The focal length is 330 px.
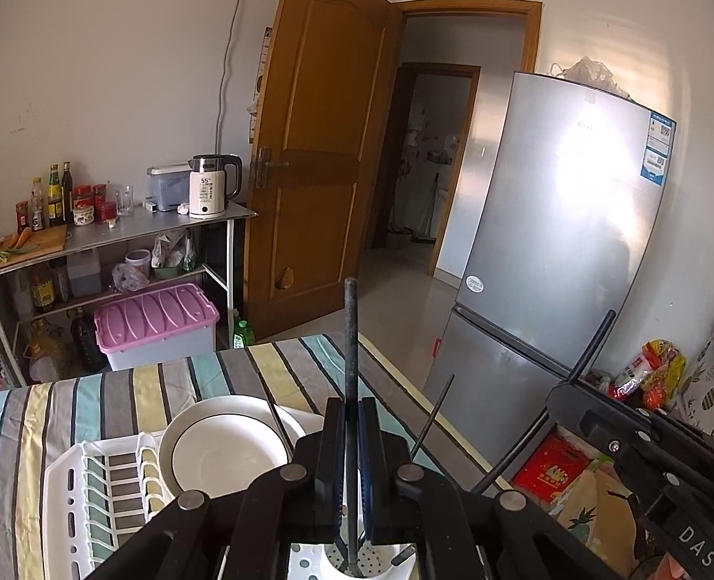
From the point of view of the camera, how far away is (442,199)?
3715mm

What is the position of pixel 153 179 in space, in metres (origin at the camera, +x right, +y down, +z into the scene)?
(-0.849, -0.487, 1.146)

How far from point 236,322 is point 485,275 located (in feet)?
3.563

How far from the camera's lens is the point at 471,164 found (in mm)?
2540

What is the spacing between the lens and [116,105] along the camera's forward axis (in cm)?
97.3

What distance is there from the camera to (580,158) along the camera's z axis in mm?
657

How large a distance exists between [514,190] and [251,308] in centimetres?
128.8

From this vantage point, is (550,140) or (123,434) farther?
(550,140)

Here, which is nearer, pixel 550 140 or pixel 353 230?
pixel 550 140

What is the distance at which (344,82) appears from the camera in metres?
1.386

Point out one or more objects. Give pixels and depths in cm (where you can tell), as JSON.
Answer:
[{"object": "dish rack", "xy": [89, 483]}, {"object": "silver fridge", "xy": [561, 226], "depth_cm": 74.1}, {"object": "kettle", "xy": [210, 185], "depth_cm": 108.9}, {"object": "upright black chopstick", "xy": [351, 333]}, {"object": "striped tablecloth", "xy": [116, 392], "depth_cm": 37.7}]

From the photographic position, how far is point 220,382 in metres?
0.454

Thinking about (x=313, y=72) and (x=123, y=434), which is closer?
(x=123, y=434)

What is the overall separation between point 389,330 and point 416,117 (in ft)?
8.414

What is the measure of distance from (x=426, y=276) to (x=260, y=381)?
2.685 meters

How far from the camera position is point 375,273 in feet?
9.237

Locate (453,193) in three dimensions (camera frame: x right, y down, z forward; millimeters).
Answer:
(844, -860, 2740)

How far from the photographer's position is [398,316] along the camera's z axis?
2233mm
